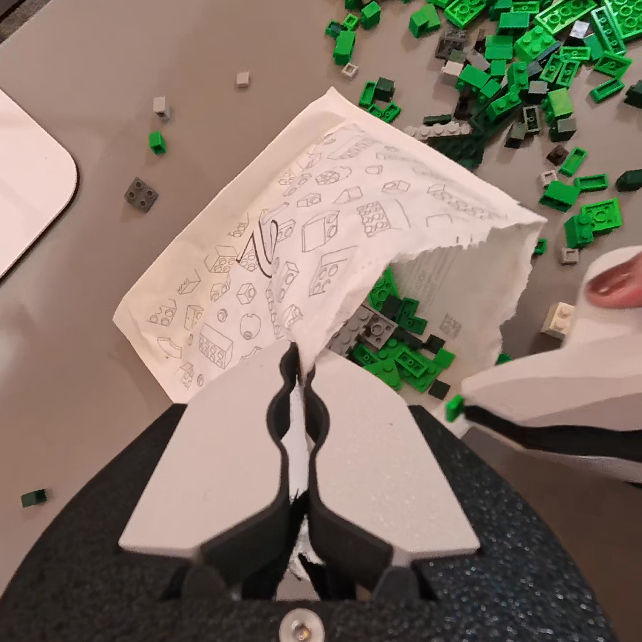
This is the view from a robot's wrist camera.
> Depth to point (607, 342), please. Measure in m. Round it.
0.11 m.
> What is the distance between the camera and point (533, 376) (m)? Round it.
0.11 m.
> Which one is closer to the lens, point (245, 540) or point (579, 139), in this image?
Point (245, 540).
